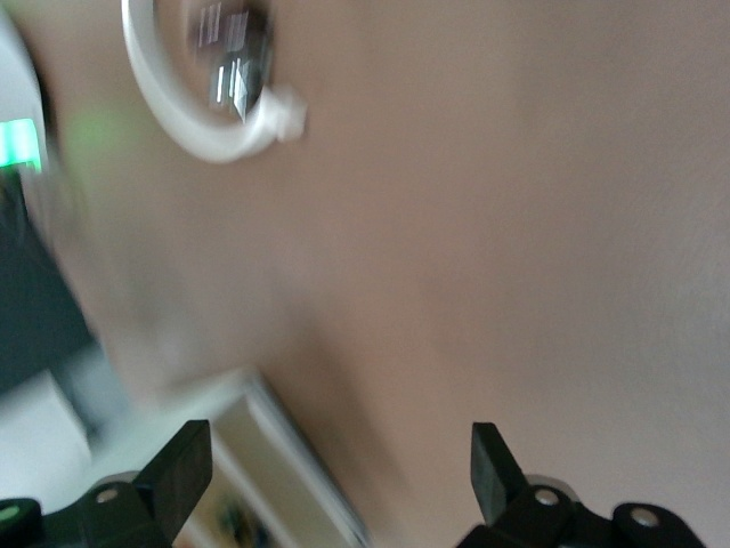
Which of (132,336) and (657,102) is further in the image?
(132,336)

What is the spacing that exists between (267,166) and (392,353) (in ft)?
0.639

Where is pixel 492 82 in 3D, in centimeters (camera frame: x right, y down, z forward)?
(7.0, -11.2, 25.1)

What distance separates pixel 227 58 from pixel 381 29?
0.123 meters

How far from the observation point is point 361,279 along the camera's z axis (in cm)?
37.5

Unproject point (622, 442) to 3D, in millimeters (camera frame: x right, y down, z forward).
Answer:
(182, 117, 314)

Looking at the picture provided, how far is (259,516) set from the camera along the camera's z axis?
523mm

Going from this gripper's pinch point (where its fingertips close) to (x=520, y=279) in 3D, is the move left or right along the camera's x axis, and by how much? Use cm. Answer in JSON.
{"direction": "right", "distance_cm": 11.3}

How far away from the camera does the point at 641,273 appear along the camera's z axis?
25.5 cm

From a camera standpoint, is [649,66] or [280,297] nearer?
[649,66]

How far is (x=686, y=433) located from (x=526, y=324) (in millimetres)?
120

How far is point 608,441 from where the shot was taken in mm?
319

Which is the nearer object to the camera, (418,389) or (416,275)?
(416,275)

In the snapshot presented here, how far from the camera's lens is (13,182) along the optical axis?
24.91 inches

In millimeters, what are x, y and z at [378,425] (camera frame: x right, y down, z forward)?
(10, 151, 457)

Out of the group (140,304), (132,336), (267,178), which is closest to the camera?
(267,178)

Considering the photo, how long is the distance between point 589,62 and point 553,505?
0.214 metres

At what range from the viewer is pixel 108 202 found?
54.0 centimetres

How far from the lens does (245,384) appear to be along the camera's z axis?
51.9 centimetres

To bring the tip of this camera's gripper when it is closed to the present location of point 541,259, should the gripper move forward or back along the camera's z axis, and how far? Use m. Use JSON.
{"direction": "forward", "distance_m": 0.119}

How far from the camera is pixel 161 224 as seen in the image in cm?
49.9

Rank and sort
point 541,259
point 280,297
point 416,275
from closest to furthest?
point 541,259 → point 416,275 → point 280,297

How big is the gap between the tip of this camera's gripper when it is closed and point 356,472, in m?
0.399

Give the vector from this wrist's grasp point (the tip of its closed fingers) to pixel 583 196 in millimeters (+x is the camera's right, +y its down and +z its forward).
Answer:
(134, -109, 89)

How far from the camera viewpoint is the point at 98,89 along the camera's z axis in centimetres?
44.5

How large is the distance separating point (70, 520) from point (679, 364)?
0.308m

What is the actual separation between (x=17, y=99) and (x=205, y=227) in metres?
0.260
